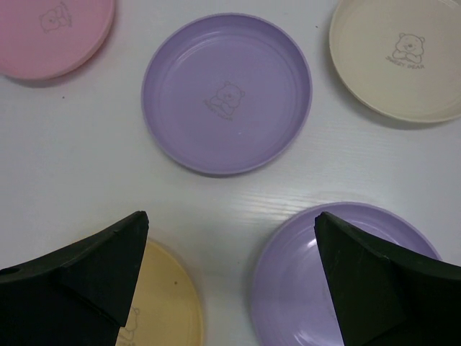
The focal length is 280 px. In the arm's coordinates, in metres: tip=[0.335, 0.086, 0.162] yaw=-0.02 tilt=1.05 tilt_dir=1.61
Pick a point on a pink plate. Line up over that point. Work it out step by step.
Pink plate: pixel (48, 36)
Spot straight below the gripper: (249, 225)
Error right in the image ≈ -0.270 m
Error up in the image ≈ 0.259 m
Image right, in the arm's axes = (cos(yaw), sin(yaw)) = (cos(-0.02), sin(-0.02)) = (1.000, -0.020)
Image up, in the arm's axes = (-sin(yaw), cos(yaw)) = (0.020, 1.000)
Move = error right × image right + error up × image up = -0.270 × (1.000, -0.020) + 0.259 × (0.020, 1.000) = (-0.265, 0.264) m
Target = tip + move = (0.335, 0.086) + (-0.265, 0.264) = (0.070, 0.350) m
Distance to move = √((-0.265)² + 0.264²) = 0.374 m
Lined up to begin with (within 0.02 m)? 0.374 ≥ 0.02, so no
